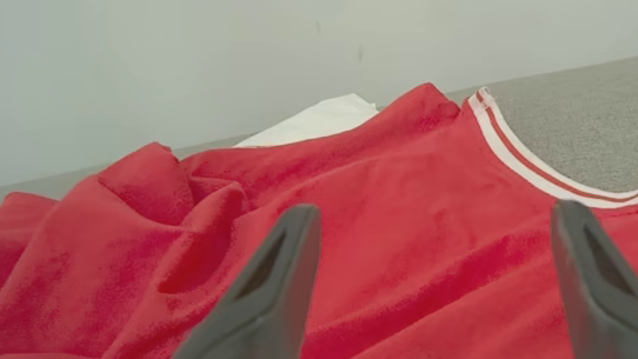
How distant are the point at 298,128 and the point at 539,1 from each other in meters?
0.293

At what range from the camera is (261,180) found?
35.2 centimetres

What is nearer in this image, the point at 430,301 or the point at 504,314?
the point at 504,314

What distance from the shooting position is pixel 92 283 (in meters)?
0.284

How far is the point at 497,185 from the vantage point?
281 millimetres

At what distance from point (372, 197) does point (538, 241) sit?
3.74 inches

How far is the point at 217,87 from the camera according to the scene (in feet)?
2.189

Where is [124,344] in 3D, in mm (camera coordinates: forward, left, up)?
(254, 77, -67)

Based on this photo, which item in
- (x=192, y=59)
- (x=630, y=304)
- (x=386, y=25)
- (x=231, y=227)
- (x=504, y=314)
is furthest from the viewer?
(x=192, y=59)

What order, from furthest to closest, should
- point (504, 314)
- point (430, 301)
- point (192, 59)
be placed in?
point (192, 59) → point (430, 301) → point (504, 314)

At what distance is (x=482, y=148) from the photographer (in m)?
0.316

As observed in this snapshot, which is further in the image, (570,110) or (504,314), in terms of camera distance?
(570,110)

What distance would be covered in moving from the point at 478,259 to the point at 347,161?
0.463 ft

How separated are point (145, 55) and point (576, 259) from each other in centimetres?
63.8

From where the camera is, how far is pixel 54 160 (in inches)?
30.04

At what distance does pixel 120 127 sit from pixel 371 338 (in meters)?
0.571

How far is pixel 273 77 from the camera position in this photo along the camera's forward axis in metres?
0.645

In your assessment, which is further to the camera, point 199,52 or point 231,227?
point 199,52

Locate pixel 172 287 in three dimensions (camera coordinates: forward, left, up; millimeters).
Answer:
(271, 62, -48)

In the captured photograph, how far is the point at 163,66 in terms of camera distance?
0.670m

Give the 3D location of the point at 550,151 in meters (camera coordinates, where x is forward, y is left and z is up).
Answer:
(0.297, -0.126, 0.017)

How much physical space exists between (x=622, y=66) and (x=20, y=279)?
1.262 ft

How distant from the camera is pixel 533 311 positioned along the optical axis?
0.188 metres
